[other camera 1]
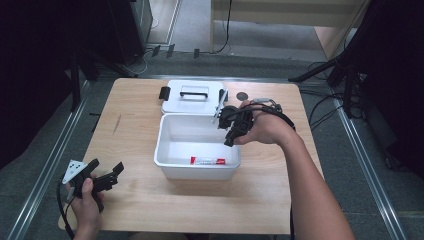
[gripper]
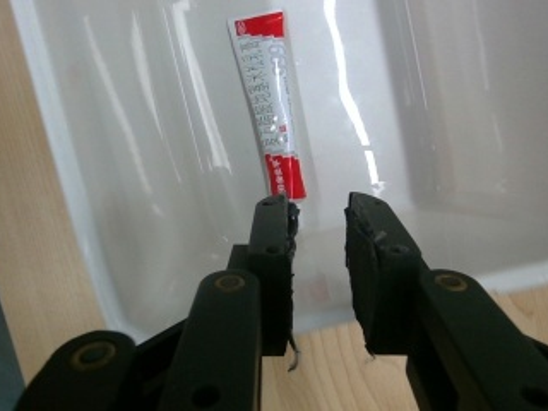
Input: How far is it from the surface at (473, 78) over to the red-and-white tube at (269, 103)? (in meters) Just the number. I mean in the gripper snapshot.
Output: 0.128
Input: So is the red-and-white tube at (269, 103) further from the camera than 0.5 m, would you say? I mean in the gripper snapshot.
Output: no
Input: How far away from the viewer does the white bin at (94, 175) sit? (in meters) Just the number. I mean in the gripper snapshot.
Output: 0.241
